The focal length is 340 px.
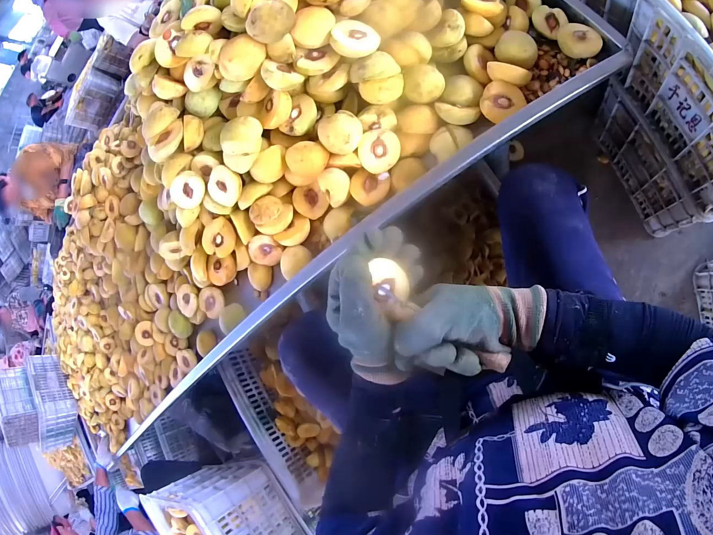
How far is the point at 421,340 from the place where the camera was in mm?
277

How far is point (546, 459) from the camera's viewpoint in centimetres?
19.1

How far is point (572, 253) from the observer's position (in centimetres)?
32.7

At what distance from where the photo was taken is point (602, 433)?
17.6cm

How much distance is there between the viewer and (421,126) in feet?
1.40

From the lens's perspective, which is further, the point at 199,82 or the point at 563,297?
the point at 199,82

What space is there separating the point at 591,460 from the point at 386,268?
0.821ft

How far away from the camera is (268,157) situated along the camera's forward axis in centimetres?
46.0

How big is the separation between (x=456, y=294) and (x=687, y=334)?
22.0cm

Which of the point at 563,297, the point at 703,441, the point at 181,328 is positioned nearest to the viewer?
the point at 703,441

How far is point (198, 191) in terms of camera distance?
497 millimetres

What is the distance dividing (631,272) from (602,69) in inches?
21.61

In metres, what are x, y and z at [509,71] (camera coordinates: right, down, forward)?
(0.196, -0.274, 0.369)

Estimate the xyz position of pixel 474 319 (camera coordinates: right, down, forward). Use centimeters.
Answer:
(9.4, 4.2, 25.8)

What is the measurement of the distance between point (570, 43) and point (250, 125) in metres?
0.47

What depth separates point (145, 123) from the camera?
41.6 cm

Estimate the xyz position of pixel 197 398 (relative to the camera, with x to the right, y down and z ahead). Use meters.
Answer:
(-0.575, 0.441, 1.022)

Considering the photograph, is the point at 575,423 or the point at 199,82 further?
the point at 199,82

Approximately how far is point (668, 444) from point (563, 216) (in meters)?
0.27

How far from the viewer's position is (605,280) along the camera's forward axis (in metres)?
0.33

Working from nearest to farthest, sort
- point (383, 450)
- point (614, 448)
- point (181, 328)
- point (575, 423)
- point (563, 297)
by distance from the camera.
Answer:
point (614, 448), point (575, 423), point (563, 297), point (383, 450), point (181, 328)

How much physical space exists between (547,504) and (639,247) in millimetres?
754

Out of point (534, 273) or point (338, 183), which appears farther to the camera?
point (338, 183)
